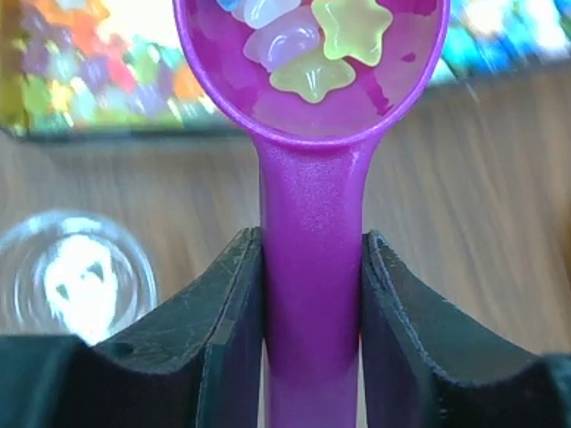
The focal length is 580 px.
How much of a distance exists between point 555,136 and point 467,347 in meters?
0.331

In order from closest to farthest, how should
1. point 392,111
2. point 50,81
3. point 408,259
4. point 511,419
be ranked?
1. point 511,419
2. point 392,111
3. point 50,81
4. point 408,259

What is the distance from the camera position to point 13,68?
315 millimetres

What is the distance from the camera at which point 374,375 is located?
0.096 m

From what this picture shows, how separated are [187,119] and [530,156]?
215mm

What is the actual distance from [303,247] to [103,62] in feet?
0.817

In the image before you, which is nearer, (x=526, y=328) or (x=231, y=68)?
(x=231, y=68)

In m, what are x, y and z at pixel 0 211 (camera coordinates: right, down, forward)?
(-0.158, -0.002, 0.329)

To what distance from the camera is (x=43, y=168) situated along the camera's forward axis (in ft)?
1.090

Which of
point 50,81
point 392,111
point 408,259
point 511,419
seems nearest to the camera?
point 511,419

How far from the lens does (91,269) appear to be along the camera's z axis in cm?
32.5

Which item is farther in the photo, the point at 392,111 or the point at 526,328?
the point at 526,328

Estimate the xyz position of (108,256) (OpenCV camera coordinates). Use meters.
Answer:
(-0.098, 0.023, 0.328)

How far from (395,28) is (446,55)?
244mm

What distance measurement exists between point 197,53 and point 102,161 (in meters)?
0.237

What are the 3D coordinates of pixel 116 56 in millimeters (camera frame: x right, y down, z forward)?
(-95, -89, 327)

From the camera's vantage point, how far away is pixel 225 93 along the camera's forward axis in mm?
116

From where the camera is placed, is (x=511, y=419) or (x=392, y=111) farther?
(x=392, y=111)

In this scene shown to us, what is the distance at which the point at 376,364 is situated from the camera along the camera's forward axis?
0.094 metres

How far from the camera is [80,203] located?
33.4 centimetres

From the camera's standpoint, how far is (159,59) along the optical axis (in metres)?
0.330

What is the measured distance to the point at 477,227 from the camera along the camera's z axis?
35.5cm
